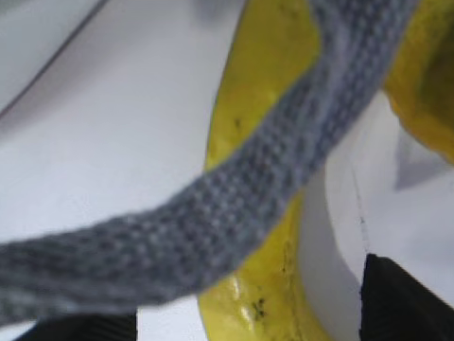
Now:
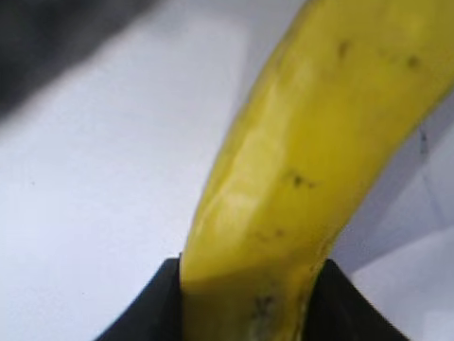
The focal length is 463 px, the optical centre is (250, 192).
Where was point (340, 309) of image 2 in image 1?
on the gripper
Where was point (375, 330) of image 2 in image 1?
on the gripper
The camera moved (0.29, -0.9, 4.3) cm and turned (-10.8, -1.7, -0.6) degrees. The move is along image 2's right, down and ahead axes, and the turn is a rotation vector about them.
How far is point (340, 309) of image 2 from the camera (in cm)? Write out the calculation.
In image 1: it moves with the camera, so can't triangulate
Depth by eye ≈ 9.1 cm
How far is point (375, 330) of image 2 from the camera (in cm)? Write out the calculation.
In image 1: it moves with the camera, so can't triangulate
Depth by eye ≈ 8.4 cm
